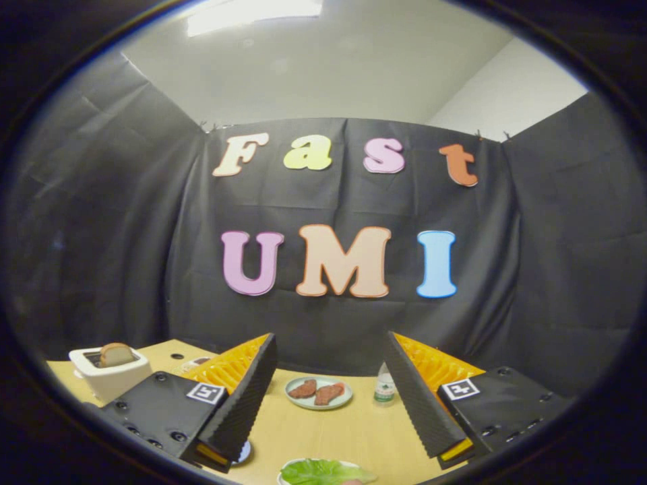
Of the small bottle and point <296, 366>, is the latter farther from the camera? (yes/no)
Answer 'null' if you can't see it.
Yes.
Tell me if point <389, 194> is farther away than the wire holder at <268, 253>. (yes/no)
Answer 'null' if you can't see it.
null
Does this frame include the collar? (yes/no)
No.
In terms of distance to the camera, which is greater: point <260, 146> or the small plate at <317, 393>? Answer 'null' if you can't see it.
Point <260, 146>.
